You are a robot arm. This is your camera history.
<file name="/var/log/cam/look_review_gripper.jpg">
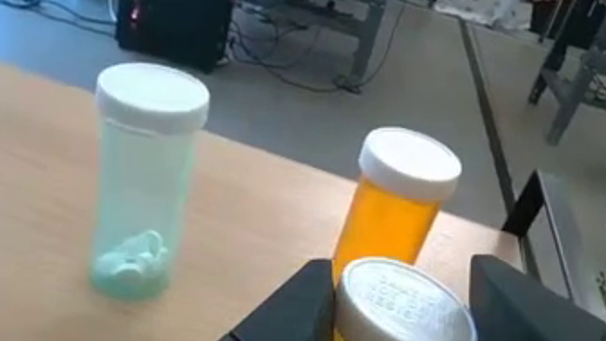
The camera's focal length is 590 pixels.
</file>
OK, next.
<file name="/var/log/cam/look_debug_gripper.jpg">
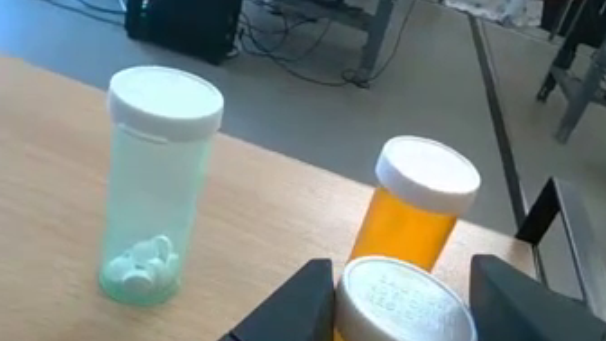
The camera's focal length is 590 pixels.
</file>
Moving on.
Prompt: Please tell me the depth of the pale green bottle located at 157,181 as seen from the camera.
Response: 5.6 inches

